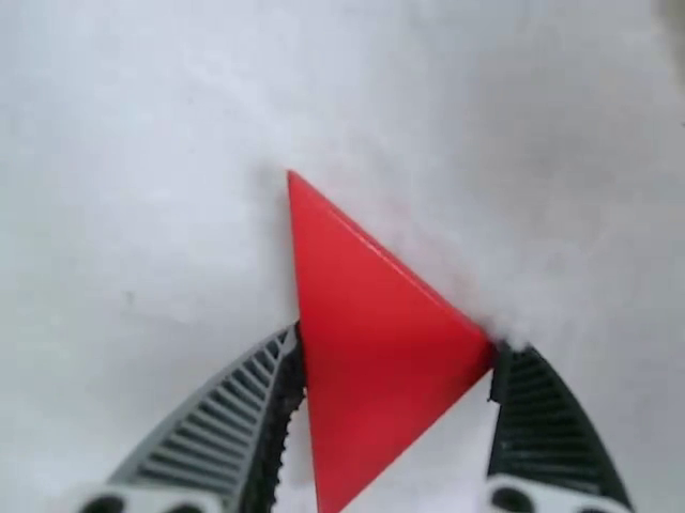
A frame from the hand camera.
> Kindly provide the distance between the red triangle at [369, 322] and the white bench at [130, 160].
[A] 0.034 m [B] 0.128 m [C] 0.066 m
C
> What's the distance between the point at [569, 311] and the point at [575, 211]?
[A] 0.025 m [B] 0.014 m [C] 0.046 m [D] 0.086 m
A
> how far is the point at [326, 213] from the point at [40, 206] in real life
[A] 0.069 m [B] 0.018 m [C] 0.136 m [D] 0.035 m
A
> At what distance from the camera does the point at [326, 213] appear?
[A] 0.107 m [B] 0.034 m [C] 0.060 m
A
> Can you tell how far the white bench at [130, 160] is from the camera?
[A] 0.111 m [B] 0.330 m [C] 0.191 m
A
